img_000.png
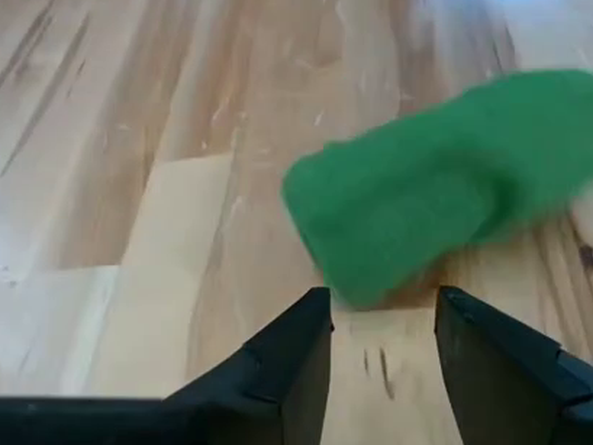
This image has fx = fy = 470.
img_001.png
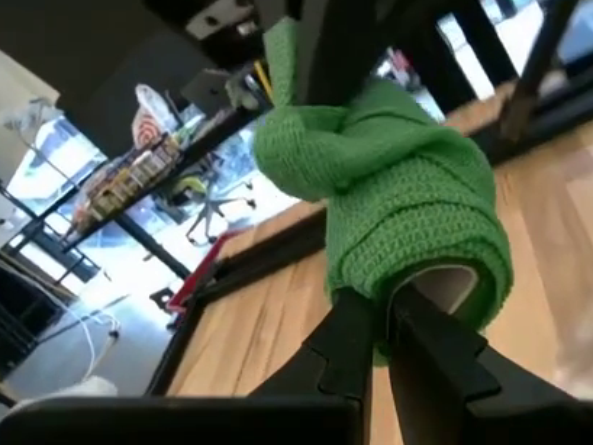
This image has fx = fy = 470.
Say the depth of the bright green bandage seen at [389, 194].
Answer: 10.8 cm.
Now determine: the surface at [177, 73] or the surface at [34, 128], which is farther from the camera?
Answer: The surface at [34, 128].
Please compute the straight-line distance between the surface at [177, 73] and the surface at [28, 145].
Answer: 152.5 cm.
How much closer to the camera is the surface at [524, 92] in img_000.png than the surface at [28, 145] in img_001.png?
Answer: 373.8 cm.
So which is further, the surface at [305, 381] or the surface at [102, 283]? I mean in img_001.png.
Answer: The surface at [102, 283].
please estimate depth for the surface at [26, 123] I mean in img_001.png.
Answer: 377.4 cm.
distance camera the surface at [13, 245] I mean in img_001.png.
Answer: 415.4 cm.
